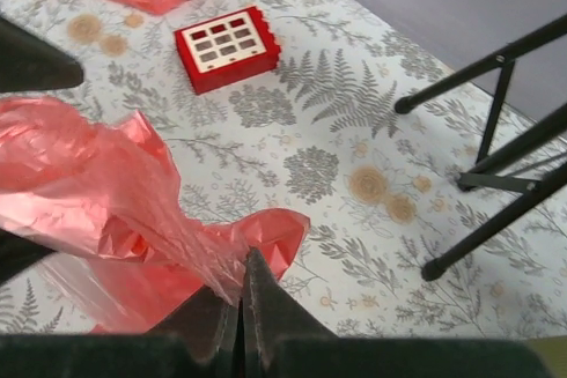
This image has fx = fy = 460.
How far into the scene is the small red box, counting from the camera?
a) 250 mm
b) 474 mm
b
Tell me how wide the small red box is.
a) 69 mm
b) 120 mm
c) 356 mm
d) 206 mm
a
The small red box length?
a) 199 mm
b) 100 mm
b
